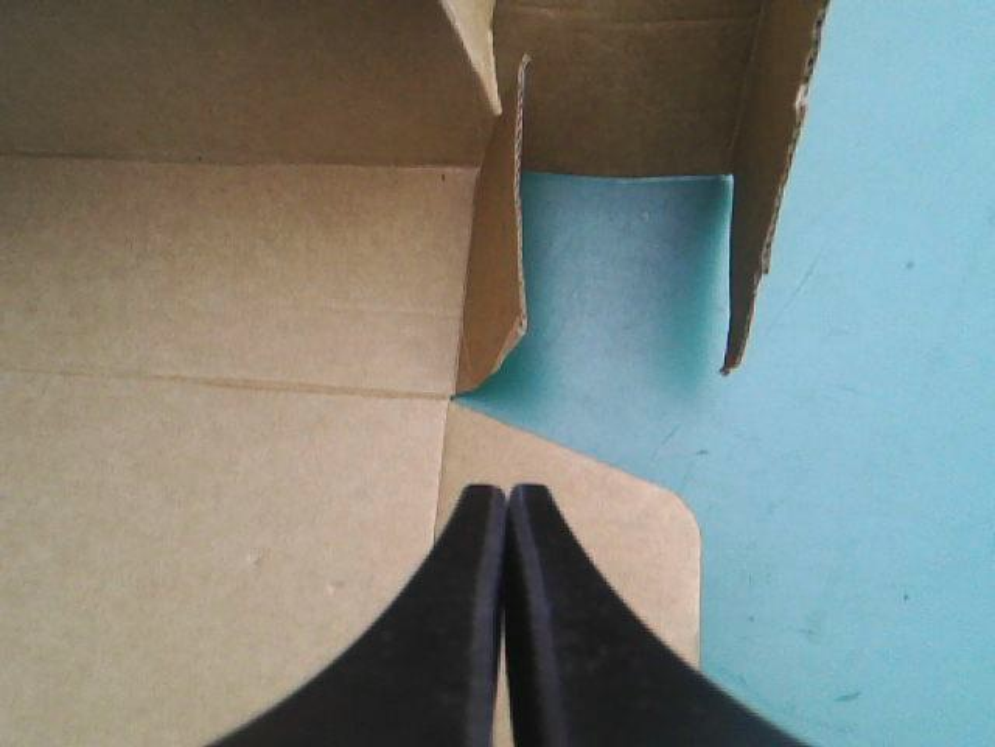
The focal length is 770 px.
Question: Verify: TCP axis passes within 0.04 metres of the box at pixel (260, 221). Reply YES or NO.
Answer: NO.

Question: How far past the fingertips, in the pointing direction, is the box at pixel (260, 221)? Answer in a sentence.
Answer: The forward offset of the box at pixel (260, 221) from the gripper's fingertips along the gripper's pointing direction is 8.9 inches.

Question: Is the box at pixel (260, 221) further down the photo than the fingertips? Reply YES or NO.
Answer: NO.

